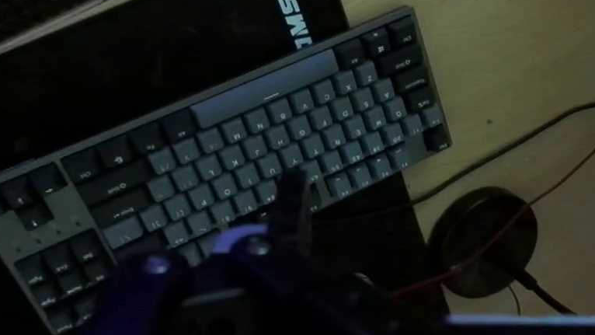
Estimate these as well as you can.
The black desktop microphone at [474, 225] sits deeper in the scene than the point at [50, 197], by 5.0 in.
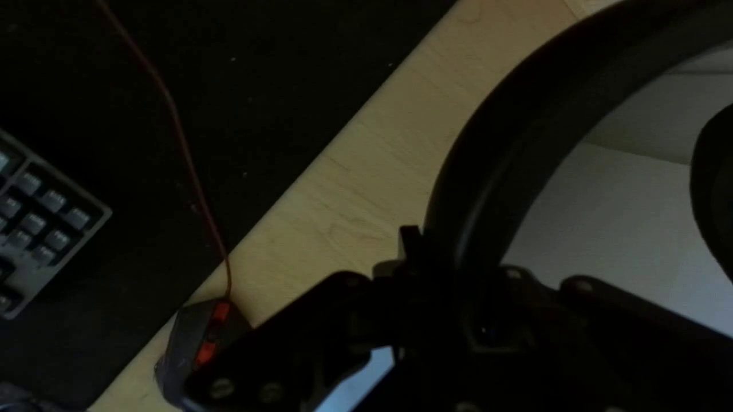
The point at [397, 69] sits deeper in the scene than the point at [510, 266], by 8.9 in.
